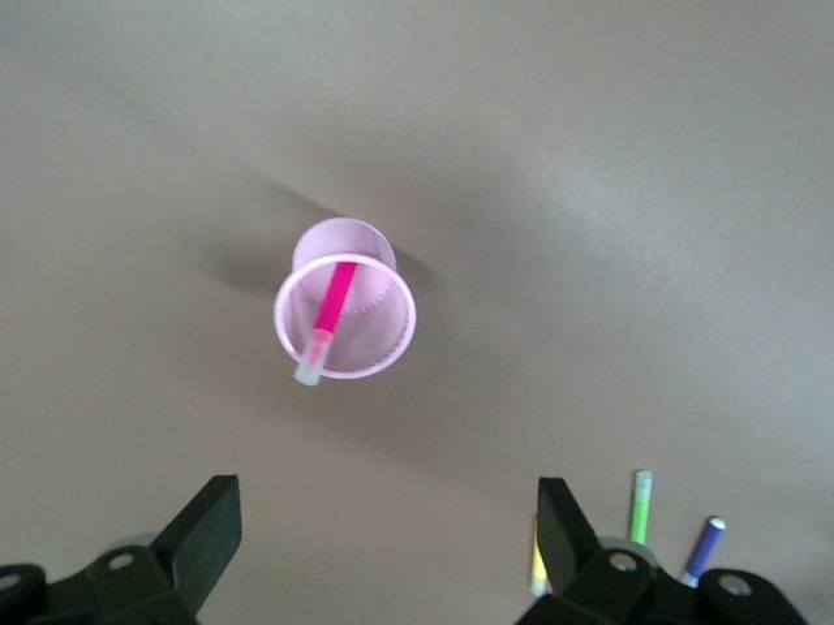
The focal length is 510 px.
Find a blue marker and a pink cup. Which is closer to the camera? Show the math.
Blue marker: pixel (713, 527), depth: about 62.2 cm
Pink cup: pixel (374, 332), depth: about 38.4 cm
Depths: 38.4 < 62.2
Answer: pink cup
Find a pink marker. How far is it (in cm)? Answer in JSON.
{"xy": [308, 371], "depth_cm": 32.9}
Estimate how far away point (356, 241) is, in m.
0.345
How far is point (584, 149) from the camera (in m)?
0.397
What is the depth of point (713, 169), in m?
0.419
